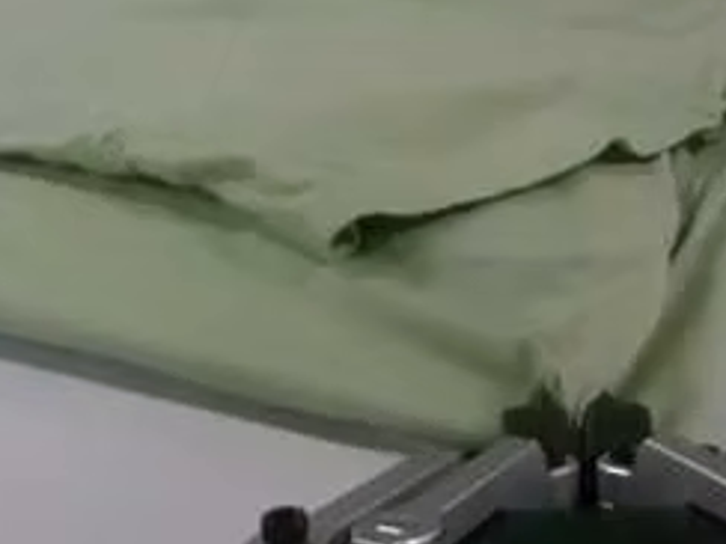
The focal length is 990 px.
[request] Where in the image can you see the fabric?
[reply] column 248, row 99
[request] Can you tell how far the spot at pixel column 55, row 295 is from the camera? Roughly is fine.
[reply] 12 in
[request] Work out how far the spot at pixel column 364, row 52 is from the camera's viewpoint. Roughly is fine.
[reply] 17 in
